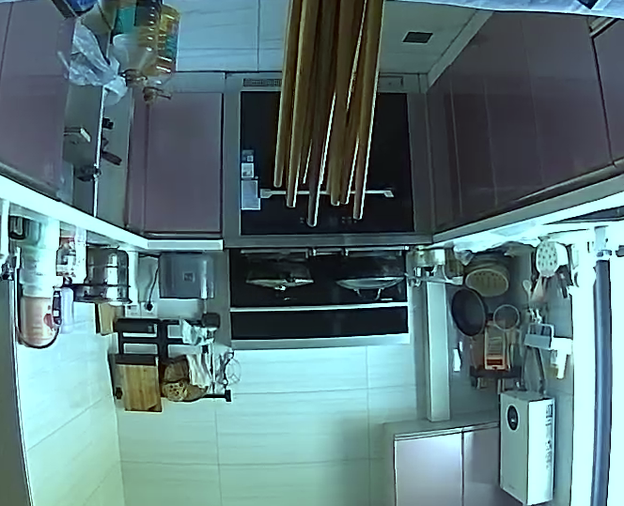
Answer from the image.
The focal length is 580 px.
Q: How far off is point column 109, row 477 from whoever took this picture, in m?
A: 2.67 m.
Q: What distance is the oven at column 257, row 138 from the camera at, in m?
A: 2.47 m.
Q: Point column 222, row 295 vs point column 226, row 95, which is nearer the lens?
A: Point column 226, row 95.
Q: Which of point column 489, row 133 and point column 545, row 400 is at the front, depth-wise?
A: Point column 489, row 133.
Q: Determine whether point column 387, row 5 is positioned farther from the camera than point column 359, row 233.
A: No.
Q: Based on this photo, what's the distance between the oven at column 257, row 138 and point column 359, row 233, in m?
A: 0.60 m.
